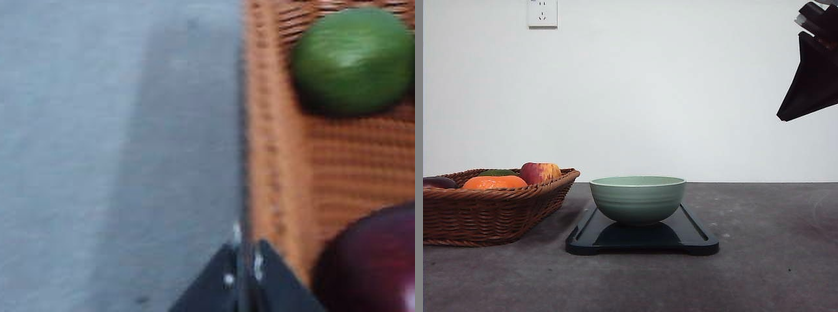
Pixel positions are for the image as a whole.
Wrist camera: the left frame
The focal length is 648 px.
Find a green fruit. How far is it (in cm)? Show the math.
Position in the image: (355, 62)
Endpoints: (354, 7), (354, 116)
Size in pixels = 116 - 7 = 109 px
Real size ≈ 5.9 cm
Depth = focal length * real size / size in pixels = 648 * 5.9 / 109 = 35.1 cm
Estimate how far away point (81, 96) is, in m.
0.38
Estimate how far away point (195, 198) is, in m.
0.31
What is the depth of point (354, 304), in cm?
19.9
